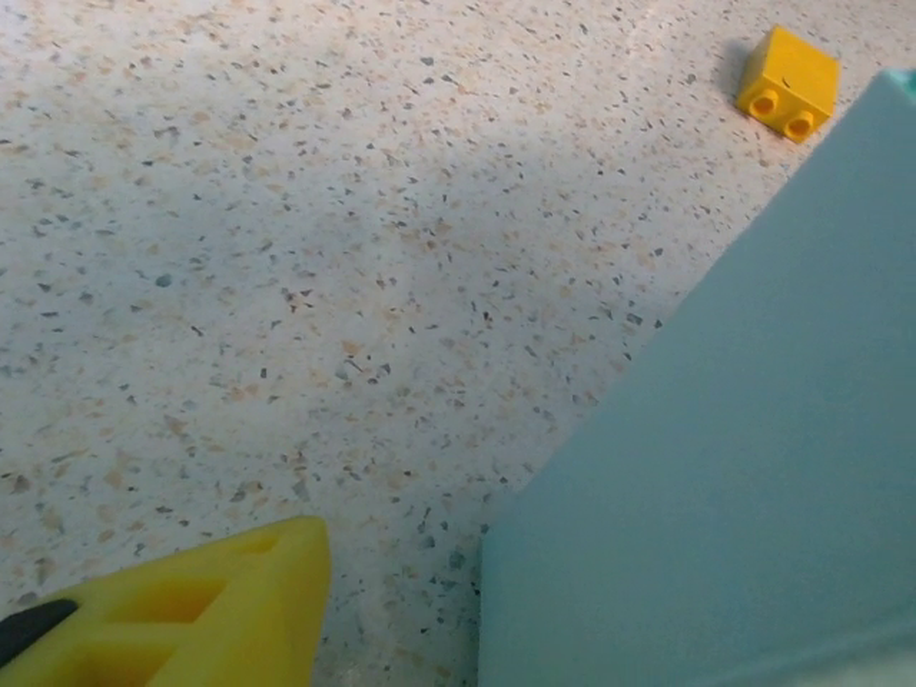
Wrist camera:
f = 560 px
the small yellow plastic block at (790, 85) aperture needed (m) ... 0.039
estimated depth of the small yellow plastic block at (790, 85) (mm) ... 207
